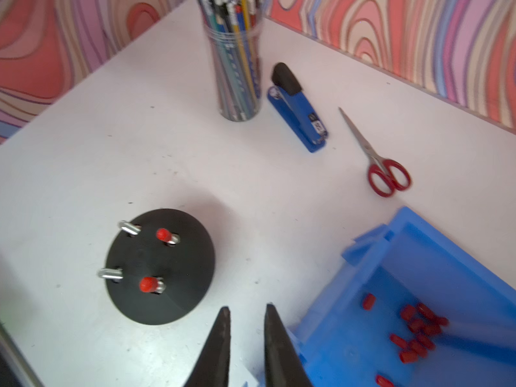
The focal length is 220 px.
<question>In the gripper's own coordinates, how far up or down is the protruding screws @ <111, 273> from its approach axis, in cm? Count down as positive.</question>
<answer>6.0</answer>
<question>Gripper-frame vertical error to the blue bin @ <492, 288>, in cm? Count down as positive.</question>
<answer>7.0</answer>
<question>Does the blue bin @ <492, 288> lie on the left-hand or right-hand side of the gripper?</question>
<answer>right</answer>
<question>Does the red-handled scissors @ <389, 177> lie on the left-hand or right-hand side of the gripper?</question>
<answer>right</answer>
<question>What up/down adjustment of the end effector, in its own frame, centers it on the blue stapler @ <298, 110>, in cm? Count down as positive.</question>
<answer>-4.1</answer>
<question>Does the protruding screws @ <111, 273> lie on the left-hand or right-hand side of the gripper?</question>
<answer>left</answer>
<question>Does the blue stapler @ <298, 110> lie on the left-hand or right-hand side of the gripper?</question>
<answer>right</answer>
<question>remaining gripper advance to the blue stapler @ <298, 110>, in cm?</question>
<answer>32.4</answer>
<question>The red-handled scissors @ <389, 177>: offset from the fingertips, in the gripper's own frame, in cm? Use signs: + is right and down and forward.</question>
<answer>(23.0, 5.0, 27.0)</answer>
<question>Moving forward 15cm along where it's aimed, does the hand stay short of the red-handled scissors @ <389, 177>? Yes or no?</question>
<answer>yes</answer>
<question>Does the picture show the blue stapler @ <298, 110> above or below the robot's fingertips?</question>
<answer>above</answer>
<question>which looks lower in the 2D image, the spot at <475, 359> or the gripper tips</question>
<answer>the spot at <475, 359></answer>
